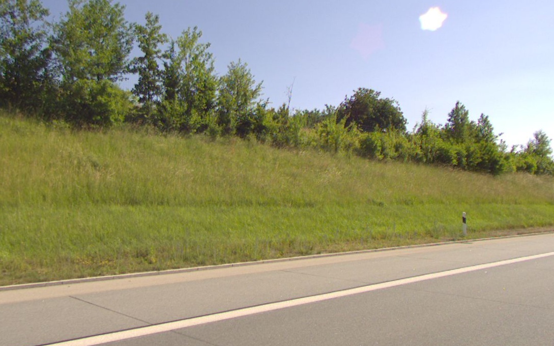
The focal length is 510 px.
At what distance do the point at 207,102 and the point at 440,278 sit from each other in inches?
705

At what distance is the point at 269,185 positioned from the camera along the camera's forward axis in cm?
1999

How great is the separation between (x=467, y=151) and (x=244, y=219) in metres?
31.4

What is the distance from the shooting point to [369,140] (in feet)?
115

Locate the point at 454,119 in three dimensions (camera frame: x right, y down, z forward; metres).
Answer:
(15.57, -4.53, 48.20)

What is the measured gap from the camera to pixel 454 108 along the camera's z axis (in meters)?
48.4

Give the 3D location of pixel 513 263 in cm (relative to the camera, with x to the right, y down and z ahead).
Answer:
(571, 216, 1321)

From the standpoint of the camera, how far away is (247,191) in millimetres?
18712

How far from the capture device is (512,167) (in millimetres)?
51142

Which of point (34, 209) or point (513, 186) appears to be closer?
point (34, 209)

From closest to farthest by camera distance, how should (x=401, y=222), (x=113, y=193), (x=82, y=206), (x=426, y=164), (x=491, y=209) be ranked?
1. (x=82, y=206)
2. (x=113, y=193)
3. (x=401, y=222)
4. (x=491, y=209)
5. (x=426, y=164)

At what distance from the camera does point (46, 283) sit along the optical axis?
881 centimetres

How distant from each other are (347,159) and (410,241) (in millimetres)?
12332

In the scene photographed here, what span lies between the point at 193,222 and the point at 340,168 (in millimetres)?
13859

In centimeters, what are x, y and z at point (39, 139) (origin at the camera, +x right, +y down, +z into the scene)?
(-813, -112, 1644)

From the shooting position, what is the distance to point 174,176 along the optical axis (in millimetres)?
16865

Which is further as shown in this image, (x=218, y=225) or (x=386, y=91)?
(x=386, y=91)

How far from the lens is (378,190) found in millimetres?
26278

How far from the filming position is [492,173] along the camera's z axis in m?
44.5

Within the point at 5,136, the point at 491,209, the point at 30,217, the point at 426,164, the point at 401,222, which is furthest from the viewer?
the point at 426,164

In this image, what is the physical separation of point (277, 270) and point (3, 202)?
22.9ft

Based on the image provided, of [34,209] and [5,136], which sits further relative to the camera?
[5,136]

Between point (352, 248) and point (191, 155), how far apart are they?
7855mm
